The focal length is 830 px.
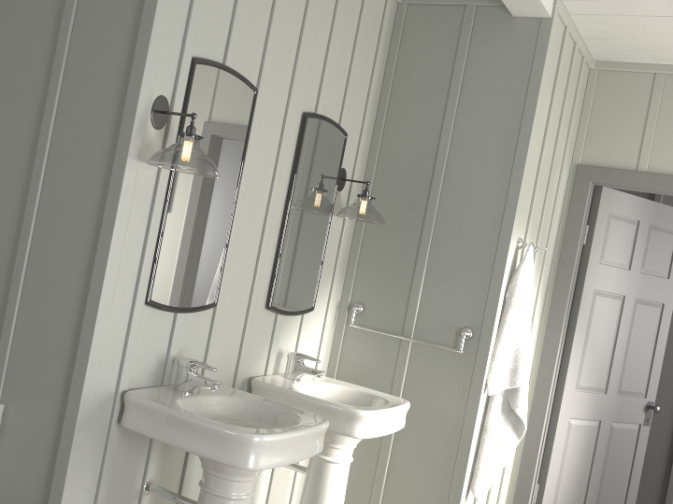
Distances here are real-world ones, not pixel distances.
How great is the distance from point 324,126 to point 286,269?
2.12ft

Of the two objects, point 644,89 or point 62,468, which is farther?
point 644,89

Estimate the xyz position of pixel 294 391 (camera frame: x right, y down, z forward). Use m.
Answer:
(-0.17, 0.55, 3.28)

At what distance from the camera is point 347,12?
362cm

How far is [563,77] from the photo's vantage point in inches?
164

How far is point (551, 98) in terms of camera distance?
4016mm

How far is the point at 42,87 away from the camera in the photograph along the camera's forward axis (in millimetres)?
2680

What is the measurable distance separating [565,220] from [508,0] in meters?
1.49

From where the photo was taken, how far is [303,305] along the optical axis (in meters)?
3.70

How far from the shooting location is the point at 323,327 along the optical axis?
3956 millimetres

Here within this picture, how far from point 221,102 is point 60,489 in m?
1.38

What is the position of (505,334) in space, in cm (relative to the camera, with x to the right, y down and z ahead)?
(76, 37, 381)

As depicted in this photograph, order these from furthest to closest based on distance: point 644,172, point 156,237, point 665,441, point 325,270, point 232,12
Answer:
point 665,441 > point 644,172 > point 325,270 > point 232,12 > point 156,237

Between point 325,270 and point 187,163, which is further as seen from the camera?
point 325,270

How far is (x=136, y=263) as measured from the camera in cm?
263

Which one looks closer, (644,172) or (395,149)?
(395,149)

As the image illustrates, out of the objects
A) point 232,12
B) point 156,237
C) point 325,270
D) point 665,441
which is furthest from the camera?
point 665,441

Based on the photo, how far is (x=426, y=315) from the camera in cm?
391

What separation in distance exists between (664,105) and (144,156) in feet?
10.1

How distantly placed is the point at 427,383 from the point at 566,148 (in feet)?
4.98

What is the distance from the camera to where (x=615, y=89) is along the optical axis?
463cm

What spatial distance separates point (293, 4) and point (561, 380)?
8.64 feet

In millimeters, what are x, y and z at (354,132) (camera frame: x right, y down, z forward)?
(84, -566, 3899)
